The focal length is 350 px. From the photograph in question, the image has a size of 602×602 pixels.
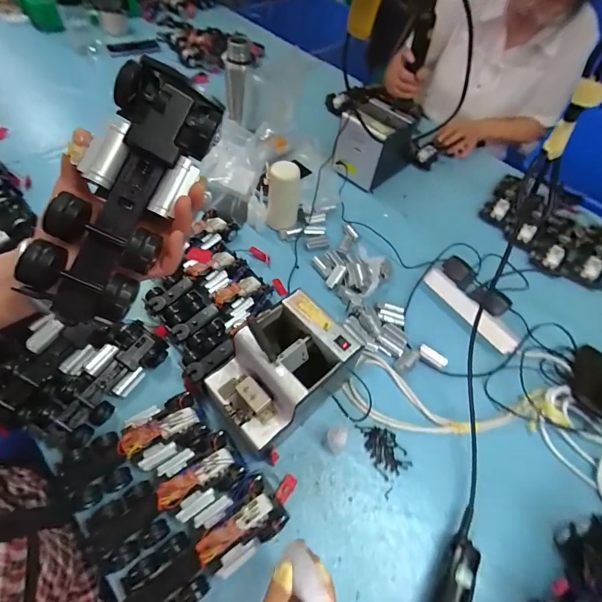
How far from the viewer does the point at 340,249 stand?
71.3 centimetres

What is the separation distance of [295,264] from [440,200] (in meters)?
0.417

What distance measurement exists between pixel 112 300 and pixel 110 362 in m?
0.318

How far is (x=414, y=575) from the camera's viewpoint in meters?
0.434

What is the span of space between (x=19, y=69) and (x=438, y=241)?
1.483 m

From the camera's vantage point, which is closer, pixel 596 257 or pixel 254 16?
pixel 596 257

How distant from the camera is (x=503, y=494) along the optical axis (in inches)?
20.89

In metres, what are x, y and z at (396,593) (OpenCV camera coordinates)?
(0.118, 0.360, 0.424)

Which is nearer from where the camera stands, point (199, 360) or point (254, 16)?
point (199, 360)

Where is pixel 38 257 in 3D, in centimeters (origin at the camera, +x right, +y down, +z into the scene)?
(-17.8, -3.0, 23.4)

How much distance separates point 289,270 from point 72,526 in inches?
20.80

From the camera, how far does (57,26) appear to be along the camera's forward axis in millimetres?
1076

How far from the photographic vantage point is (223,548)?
39.6cm

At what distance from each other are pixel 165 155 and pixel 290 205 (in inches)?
19.02

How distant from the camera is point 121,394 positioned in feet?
1.719

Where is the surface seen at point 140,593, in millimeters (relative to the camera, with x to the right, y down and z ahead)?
(-180, 329, 388)

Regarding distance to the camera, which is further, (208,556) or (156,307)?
(156,307)

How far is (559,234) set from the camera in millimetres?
767

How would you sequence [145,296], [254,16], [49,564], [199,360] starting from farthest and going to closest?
[254,16] → [145,296] → [199,360] → [49,564]

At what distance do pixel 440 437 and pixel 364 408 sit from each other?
121mm

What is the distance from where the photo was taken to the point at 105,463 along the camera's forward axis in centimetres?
45.9

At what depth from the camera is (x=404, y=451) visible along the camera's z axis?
1.722 ft

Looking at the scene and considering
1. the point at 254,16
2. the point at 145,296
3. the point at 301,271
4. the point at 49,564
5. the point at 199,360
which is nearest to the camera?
the point at 49,564
